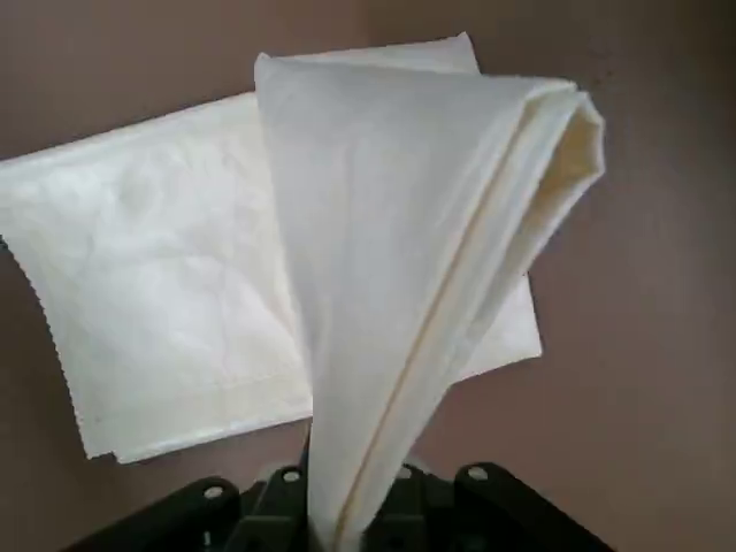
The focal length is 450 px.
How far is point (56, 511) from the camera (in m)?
0.357
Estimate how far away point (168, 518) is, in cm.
9.6
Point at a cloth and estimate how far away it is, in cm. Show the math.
Position in the image: (139, 229)
Edge pixels: (119, 130), (197, 441)
Size in pixels = √((197 − 119)² + (441 − 130)²) = 321 px
Actual size ≈ 24.1 cm
Depth = focal length × actual size ÷ size in pixels = 450 × 24.1 ÷ 321 = 33.8 cm
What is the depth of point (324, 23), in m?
0.320
